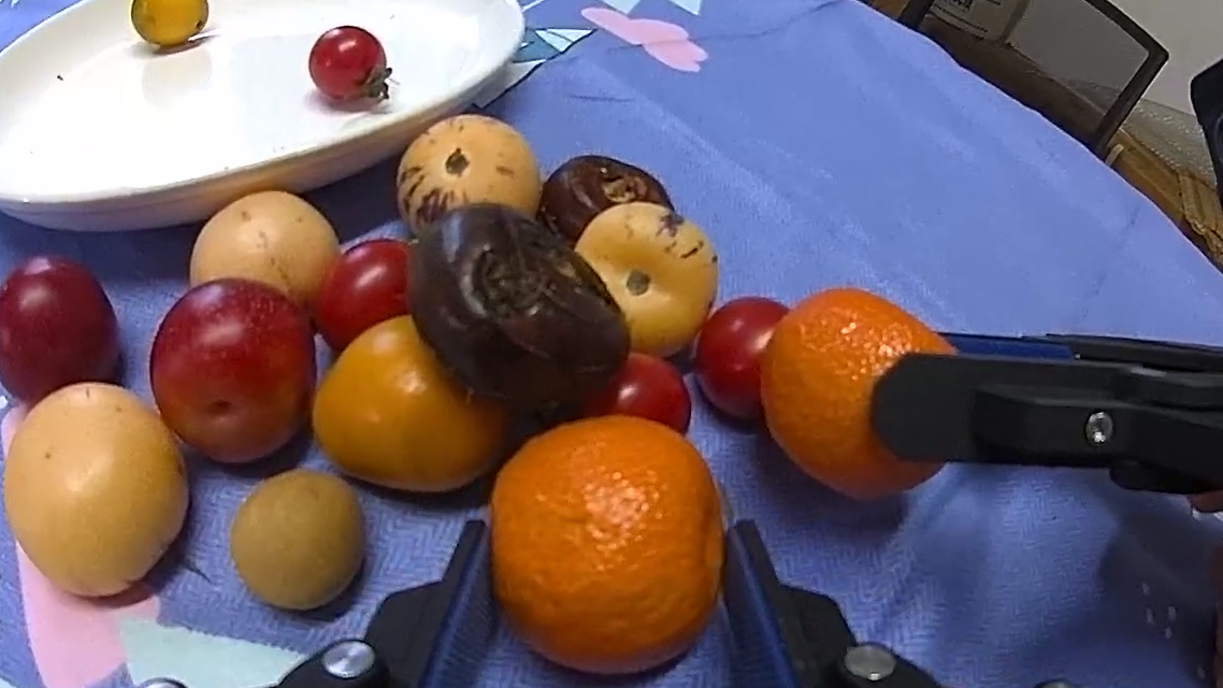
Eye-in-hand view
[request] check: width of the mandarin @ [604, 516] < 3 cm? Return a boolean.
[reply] False
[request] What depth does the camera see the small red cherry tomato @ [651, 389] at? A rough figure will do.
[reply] About 14 cm
